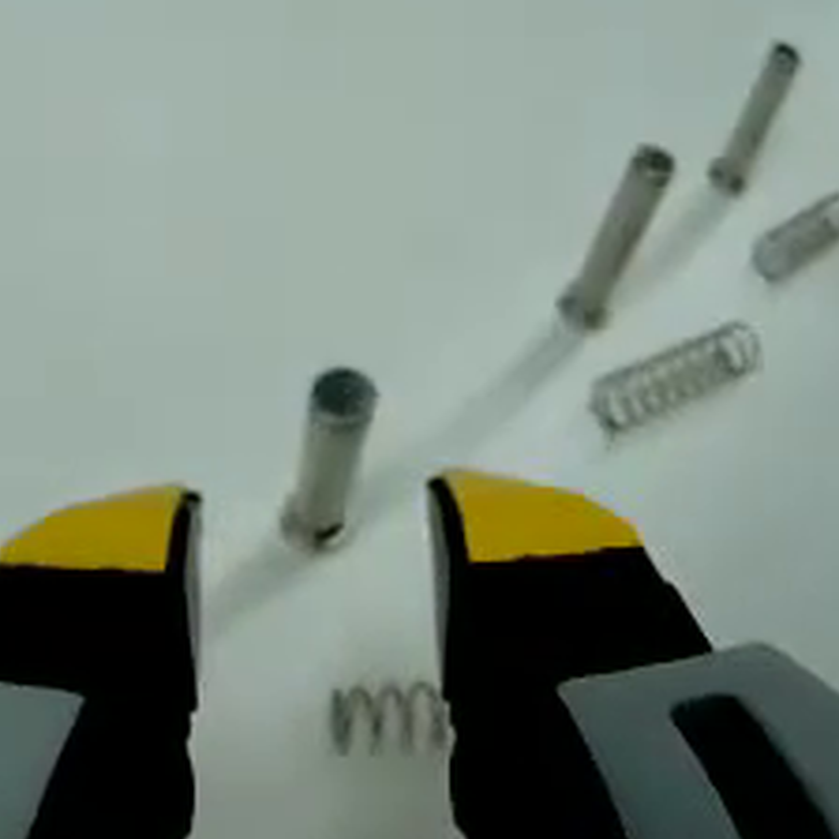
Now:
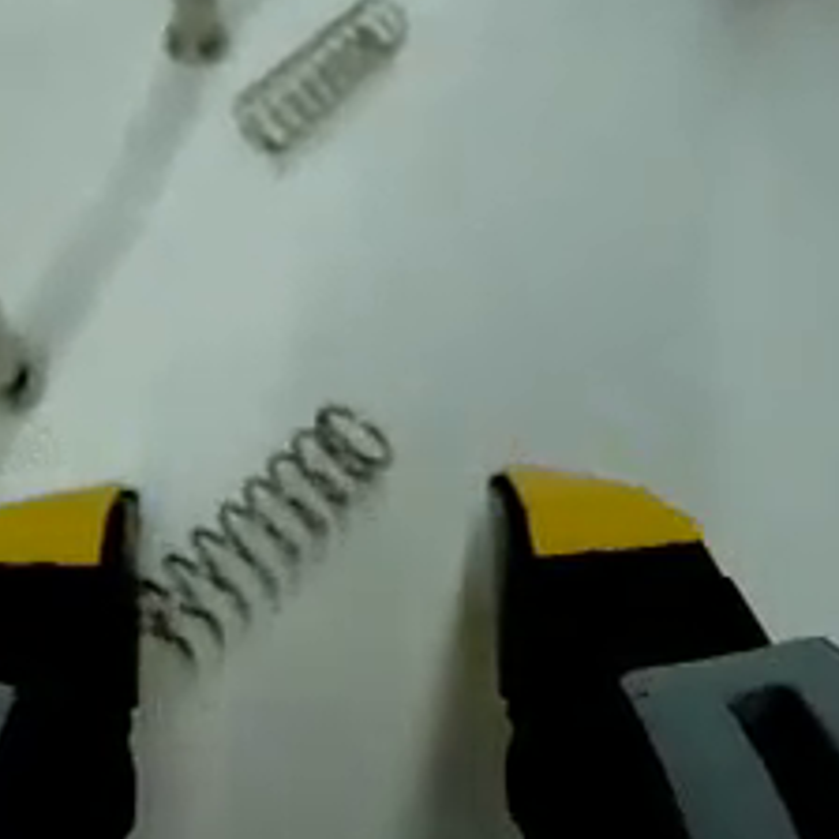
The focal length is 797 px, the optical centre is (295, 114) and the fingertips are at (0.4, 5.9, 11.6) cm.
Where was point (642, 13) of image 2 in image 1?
out of view
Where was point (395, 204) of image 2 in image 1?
[684, 509]
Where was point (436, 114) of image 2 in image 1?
[753, 444]
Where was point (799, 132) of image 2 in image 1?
out of view
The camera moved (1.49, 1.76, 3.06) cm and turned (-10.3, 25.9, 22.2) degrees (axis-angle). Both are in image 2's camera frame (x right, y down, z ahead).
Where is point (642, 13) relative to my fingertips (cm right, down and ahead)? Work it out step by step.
In image 1: out of view, so can't triangulate
Depth ≈ 23.4 cm
Right of the camera ≈ 11.0 cm
Down from the camera ≈ -3.2 cm
From the fingertips = (right, down, depth) − fingertips = (11.0, -3.2, 23.4) − (0.4, 5.9, 11.6) = (10.6, -9.1, 11.8) cm
Is that point where the fingertips would close? no
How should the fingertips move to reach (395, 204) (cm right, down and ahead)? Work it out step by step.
In image 1: (684, 509)
Lens distortion: too large to triangulate
Depth ≈ 17.5 cm
Right of the camera = (x − centre x) × depth ÷ focal length = (395 − 295) × 17.5 ÷ 797 = 2.2 cm
Down from the camera = (y − centre y) × depth ÷ focal length = (204 − 114) × 17.5 ÷ 797 = 2.0 cm
From the fingertips = (right, down, depth) − fingertips = (2.2, 2.0, 17.5) − (0.4, 5.9, 11.6) = (1.8, -3.9, 5.9) cm
Is that point where the fingertips would close? no
